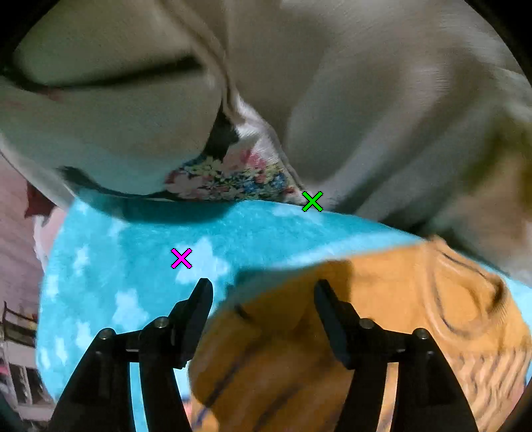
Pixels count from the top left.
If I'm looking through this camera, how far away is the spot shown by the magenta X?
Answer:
20.1 cm
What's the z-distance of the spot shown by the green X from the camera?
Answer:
22.9 cm
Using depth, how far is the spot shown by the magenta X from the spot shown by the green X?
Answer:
15.7 cm
